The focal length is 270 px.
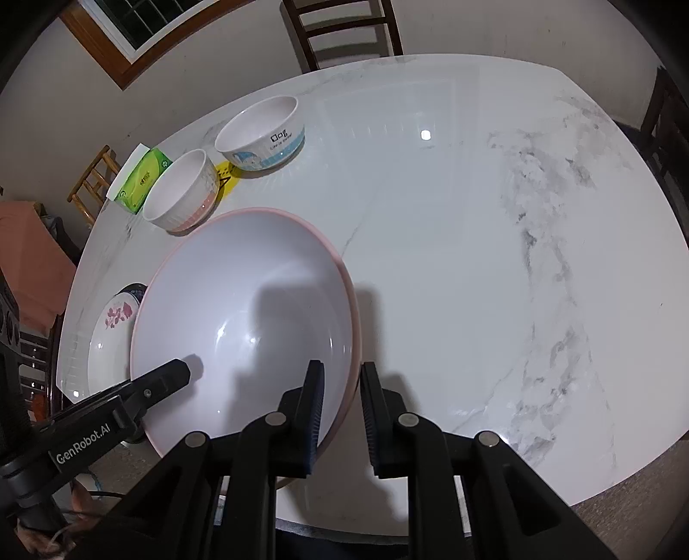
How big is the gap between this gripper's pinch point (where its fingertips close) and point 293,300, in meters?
0.069

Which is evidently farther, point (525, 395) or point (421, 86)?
point (421, 86)

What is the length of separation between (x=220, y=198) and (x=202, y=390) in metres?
0.254

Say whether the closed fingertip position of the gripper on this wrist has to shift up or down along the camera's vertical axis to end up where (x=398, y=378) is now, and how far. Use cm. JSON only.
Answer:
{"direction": "down", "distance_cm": 2.0}

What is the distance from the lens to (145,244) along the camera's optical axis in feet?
1.118

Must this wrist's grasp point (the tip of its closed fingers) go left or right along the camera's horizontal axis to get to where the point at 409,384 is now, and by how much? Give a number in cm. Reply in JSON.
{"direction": "right", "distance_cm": 4.8}

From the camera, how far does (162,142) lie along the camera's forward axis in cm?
52.5

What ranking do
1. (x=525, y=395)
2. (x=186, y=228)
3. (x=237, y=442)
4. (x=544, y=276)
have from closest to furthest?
(x=237, y=442) → (x=525, y=395) → (x=544, y=276) → (x=186, y=228)

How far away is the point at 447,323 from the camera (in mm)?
182

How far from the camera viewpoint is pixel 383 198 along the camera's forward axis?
235 millimetres

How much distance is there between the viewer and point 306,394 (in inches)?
3.56

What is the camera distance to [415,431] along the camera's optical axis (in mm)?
70

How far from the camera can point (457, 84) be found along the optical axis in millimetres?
282

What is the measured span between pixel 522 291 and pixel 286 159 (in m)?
0.300

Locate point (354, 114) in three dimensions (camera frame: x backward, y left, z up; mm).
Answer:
(-301, -19, 252)

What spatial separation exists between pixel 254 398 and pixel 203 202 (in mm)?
231

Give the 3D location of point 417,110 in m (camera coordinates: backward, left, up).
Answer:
(-0.274, -0.102, 0.246)

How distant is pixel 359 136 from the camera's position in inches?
10.97

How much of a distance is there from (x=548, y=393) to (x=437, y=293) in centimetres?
12.0

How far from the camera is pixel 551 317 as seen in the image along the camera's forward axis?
0.517 feet

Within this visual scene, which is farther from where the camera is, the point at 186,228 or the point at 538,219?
the point at 186,228

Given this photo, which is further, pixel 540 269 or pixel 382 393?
pixel 540 269

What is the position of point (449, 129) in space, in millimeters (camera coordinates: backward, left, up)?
(-248, -130, 200)

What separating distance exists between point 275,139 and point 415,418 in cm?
28.1

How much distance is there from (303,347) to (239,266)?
7.1 cm

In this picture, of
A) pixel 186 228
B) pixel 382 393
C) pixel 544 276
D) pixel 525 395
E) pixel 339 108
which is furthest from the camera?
pixel 339 108

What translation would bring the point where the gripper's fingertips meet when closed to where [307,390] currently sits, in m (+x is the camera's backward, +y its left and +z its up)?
(0.036, 0.013, 0.002)
